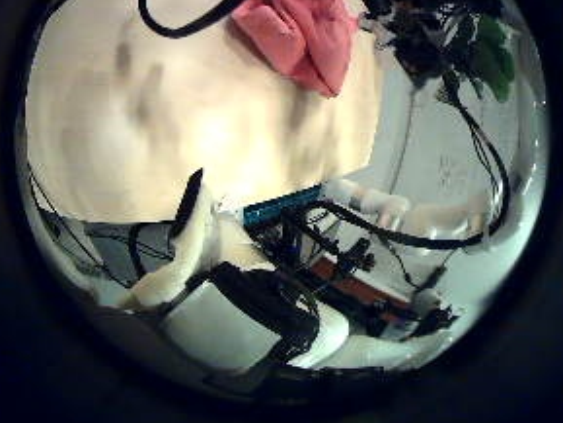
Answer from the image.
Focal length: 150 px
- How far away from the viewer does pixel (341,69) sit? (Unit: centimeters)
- 18.1 centimeters
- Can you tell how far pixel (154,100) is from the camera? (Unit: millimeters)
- 109 millimeters
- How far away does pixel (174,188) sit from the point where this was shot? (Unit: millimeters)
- 201 millimeters
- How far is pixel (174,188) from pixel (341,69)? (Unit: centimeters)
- 37.9 centimeters
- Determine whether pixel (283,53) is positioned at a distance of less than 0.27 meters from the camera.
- yes
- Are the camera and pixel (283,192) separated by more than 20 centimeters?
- yes
